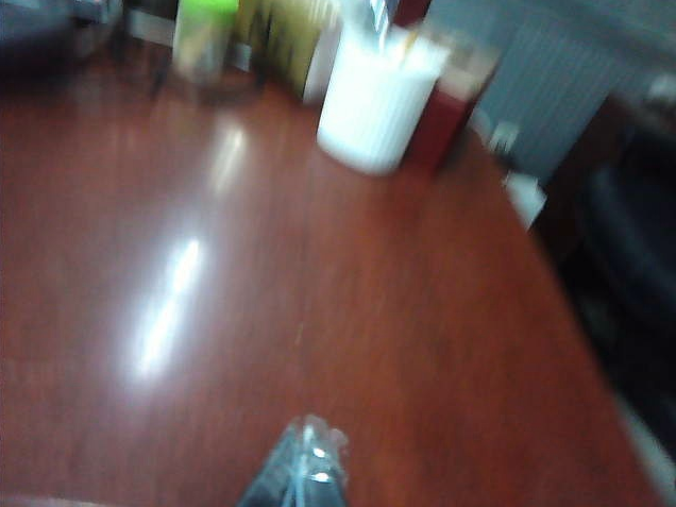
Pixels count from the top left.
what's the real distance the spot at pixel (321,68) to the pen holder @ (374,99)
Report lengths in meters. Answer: ~0.108m
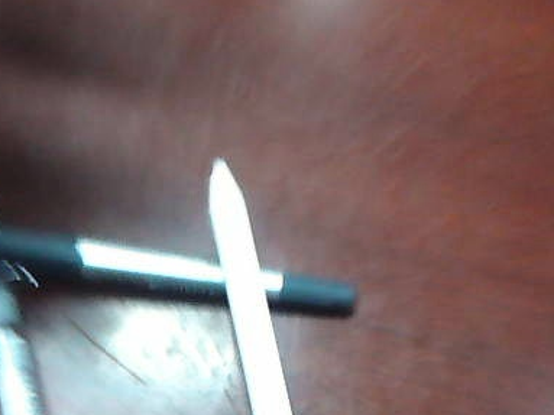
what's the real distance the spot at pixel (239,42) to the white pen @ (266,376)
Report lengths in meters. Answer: ~0.117m
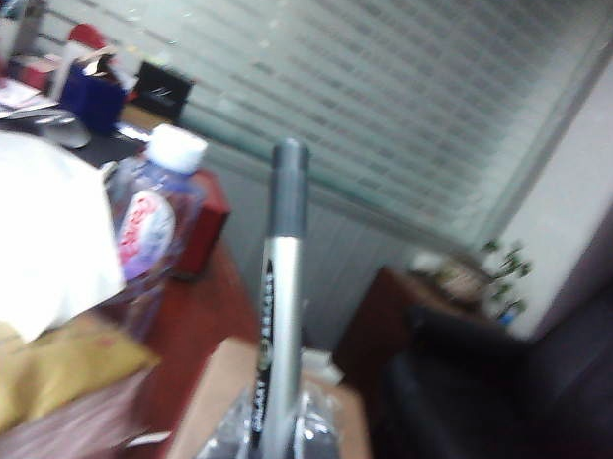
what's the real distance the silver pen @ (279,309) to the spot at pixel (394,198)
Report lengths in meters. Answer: ~1.418m
